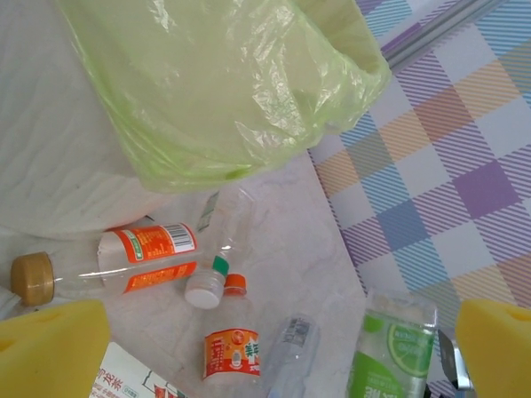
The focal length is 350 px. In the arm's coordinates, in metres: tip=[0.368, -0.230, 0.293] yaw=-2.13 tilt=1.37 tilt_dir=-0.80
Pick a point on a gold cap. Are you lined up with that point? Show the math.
Gold cap: pixel (32, 271)
Spot straight below the gripper: below the image
Offset right in the image ≈ -0.021 m
Offset up in the image ≈ 0.098 m
Image right, in the arm's axes = (cos(yaw), sin(yaw)) = (cos(-2.13), sin(-2.13)) = (-0.531, -0.848)
Image up, in the arm's axes = (-sin(yaw), cos(yaw)) = (0.848, -0.531)
Move = offset right × image right + offset up × image up = -0.021 × (-0.531, -0.848) + 0.098 × (0.848, -0.531) = (0.094, -0.034) m
Target = tip + move = (0.368, -0.230) + (0.094, -0.034) = (0.462, -0.264) m
Length of the move = √(0.094² + (-0.034)²) = 0.100 m
Lined up (within 0.02 m)? 0.100 ≥ 0.02, so no
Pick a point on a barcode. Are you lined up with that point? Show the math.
Barcode: pixel (182, 240)
Spot straight below the gripper: below the image
Offset right in the image ≈ 0.079 m
Offset up in the image ≈ 0.171 m
Image right, in the arm's axes = (cos(yaw), sin(yaw)) = (cos(-2.13), sin(-2.13)) = (-0.531, -0.848)
Image up, in the arm's axes = (-sin(yaw), cos(yaw)) = (0.848, -0.531)
Move = offset right × image right + offset up × image up = 0.079 × (-0.531, -0.848) + 0.171 × (0.848, -0.531) = (0.103, -0.158) m
Target = tip + move = (0.368, -0.230) + (0.103, -0.158) = (0.471, -0.388) m
Length of the move = √(0.103² + (-0.158)²) = 0.189 m
Lined up (within 0.02 m)? 0.189 ≥ 0.02, so no
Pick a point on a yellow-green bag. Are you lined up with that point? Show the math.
Yellow-green bag: pixel (224, 73)
Spot straight below the gripper: below the image
Offset right in the image ≈ -0.031 m
Offset up in the image ≈ 0.099 m
Image right, in the arm's axes = (cos(yaw), sin(yaw)) = (cos(-2.13), sin(-2.13)) = (-0.531, -0.848)
Image up, in the arm's axes = (-sin(yaw), cos(yaw)) = (0.848, -0.531)
Move = offset right × image right + offset up × image up = -0.031 × (-0.531, -0.848) + 0.099 × (0.848, -0.531) = (0.100, -0.026) m
Target = tip + move = (0.368, -0.230) + (0.100, -0.026) = (0.468, -0.256) m
Length of the move = √(0.100² + (-0.026)²) = 0.103 m
Lined up (within 0.02 m)? 0.103 ≥ 0.02, so no
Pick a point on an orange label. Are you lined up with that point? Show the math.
Orange label: pixel (232, 349)
Spot straight below the gripper: below the image
Offset right in the image ≈ 0.170 m
Offset up in the image ≈ 0.094 m
Image right, in the arm's axes = (cos(yaw), sin(yaw)) = (cos(-2.13), sin(-2.13)) = (-0.531, -0.848)
Image up, in the arm's axes = (-sin(yaw), cos(yaw)) = (0.848, -0.531)
Move = offset right × image right + offset up × image up = 0.170 × (-0.531, -0.848) + 0.094 × (0.848, -0.531) = (-0.011, -0.194) m
Target = tip + move = (0.368, -0.230) + (-0.011, -0.194) = (0.357, -0.424) m
Length of the move = √((-0.011)² + (-0.194)²) = 0.194 m
Lined up (within 0.02 m)? 0.194 ≥ 0.02, so no
